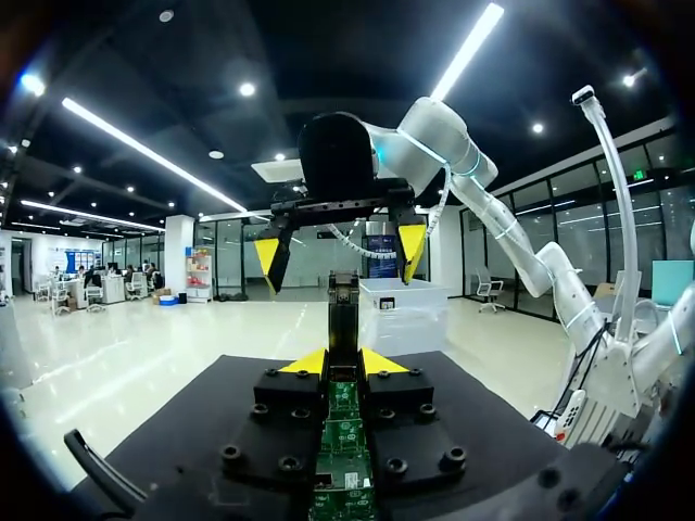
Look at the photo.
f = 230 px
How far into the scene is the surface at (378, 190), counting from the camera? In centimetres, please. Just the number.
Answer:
20.7
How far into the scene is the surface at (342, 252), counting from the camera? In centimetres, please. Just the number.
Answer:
559.9
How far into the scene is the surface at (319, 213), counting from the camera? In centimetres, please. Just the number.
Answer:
21.2
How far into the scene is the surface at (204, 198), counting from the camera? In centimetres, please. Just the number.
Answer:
442.4
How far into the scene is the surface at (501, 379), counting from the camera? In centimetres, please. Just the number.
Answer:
162.6
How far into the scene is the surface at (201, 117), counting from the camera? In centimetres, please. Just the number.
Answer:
184.0
